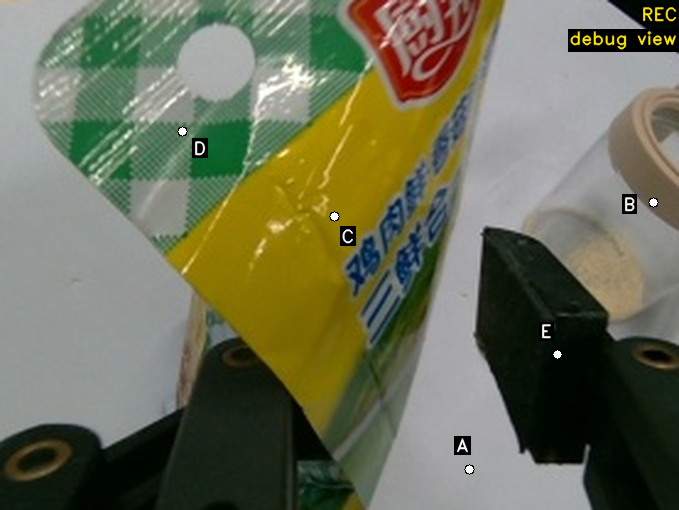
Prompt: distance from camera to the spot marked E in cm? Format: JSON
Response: {"estimate_cm": 7.5}

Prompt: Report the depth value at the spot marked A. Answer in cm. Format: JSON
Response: {"estimate_cm": 21.7}

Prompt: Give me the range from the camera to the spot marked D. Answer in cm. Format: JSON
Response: {"estimate_cm": 6.6}

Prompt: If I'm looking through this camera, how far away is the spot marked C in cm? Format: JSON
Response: {"estimate_cm": 6.2}

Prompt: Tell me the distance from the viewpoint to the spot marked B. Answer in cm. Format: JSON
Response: {"estimate_cm": 21.2}

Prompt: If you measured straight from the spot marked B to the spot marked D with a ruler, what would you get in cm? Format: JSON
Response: {"estimate_cm": 20.8}

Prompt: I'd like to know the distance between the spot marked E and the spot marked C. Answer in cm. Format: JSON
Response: {"estimate_cm": 3.9}

